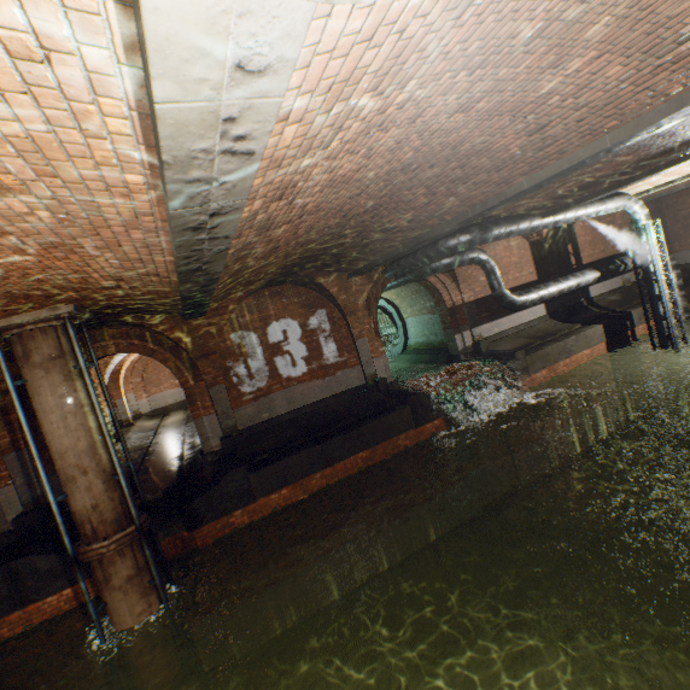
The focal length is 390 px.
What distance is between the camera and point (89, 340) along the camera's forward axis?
8045mm

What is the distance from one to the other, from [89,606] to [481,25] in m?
9.69

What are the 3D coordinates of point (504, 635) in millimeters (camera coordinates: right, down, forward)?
(3858, 6977, 9282)

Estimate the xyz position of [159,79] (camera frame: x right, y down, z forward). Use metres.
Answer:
(-0.70, -1.00, 1.46)

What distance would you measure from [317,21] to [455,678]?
1159cm

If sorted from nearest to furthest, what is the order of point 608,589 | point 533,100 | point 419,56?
point 419,56 → point 533,100 → point 608,589

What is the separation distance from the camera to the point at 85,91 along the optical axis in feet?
5.56

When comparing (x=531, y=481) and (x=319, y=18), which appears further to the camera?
(x=531, y=481)

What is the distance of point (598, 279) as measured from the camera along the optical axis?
48.8ft

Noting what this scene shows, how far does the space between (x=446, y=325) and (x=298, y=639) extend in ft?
37.5

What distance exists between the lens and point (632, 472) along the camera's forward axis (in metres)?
13.5

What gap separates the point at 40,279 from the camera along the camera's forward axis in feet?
16.3

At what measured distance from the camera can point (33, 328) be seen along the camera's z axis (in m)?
6.87

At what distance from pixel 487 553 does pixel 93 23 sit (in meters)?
13.6

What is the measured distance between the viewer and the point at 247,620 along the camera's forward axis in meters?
9.94

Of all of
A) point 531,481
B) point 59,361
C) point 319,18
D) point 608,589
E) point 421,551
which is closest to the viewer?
point 319,18

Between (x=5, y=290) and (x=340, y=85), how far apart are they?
207 inches

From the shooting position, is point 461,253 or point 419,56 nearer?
point 419,56

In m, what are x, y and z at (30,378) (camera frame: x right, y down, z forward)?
(-5.52, 0.58, 6.95)

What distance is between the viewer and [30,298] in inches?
230

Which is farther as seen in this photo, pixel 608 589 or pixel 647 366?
pixel 647 366

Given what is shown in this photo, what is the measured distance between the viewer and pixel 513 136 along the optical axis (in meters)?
4.44

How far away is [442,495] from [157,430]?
17515 mm
